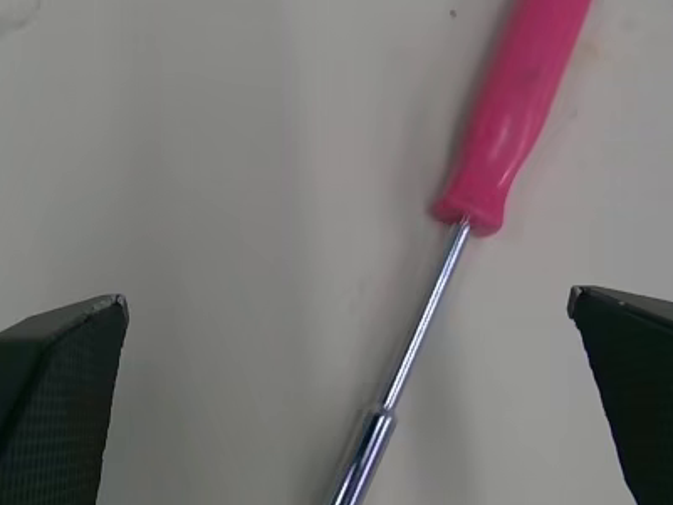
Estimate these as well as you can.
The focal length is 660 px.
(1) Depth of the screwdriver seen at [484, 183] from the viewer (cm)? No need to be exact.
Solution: 17cm
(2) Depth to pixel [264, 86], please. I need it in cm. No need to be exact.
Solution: 19cm
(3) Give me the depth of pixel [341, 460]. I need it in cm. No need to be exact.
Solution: 16cm
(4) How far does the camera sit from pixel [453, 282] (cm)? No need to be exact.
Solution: 18cm
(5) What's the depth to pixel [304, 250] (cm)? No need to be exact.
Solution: 18cm
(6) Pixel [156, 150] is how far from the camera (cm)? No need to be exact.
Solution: 18cm
